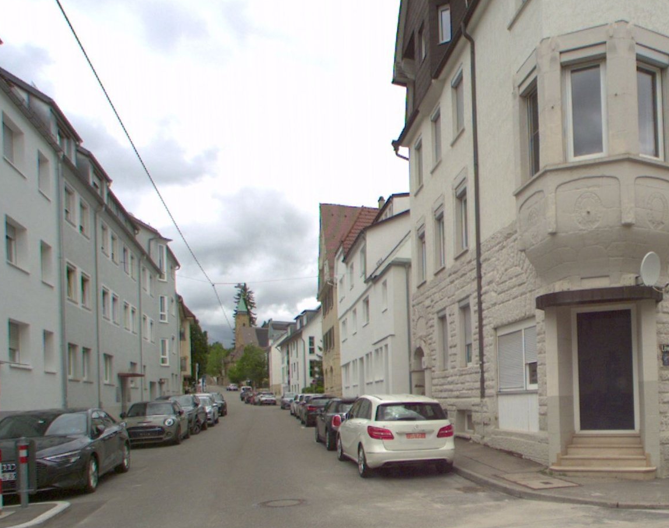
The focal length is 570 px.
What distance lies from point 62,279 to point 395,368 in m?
12.0

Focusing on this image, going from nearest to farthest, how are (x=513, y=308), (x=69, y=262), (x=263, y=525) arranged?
(x=263, y=525) → (x=513, y=308) → (x=69, y=262)

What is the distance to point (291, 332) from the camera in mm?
85074

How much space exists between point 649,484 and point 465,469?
3.48 m

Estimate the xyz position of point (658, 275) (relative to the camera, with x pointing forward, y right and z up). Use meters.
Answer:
(8.88, 5.49, -0.02)

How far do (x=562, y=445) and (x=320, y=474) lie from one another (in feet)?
15.8

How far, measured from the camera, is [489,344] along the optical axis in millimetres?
13543

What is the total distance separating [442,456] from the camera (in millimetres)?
10008

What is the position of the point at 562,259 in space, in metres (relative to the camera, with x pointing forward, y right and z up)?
(9.75, 4.02, 0.19)

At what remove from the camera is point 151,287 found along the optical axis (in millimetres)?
40913

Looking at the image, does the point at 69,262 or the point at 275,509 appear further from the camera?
the point at 69,262

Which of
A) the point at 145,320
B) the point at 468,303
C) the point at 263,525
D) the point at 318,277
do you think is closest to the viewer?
the point at 263,525

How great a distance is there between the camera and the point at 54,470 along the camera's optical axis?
30.3ft

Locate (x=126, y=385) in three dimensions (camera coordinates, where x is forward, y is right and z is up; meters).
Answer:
(32.48, -10.01, -6.29)

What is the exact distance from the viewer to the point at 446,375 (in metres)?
16.9

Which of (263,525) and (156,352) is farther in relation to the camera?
(156,352)

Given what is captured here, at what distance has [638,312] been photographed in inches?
360

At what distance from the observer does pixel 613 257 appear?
362 inches

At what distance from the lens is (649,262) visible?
882cm

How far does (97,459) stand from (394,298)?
15203mm

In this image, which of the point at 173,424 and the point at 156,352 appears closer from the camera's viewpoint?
the point at 173,424

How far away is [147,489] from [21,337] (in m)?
10.7

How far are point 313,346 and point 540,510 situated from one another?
65052 mm
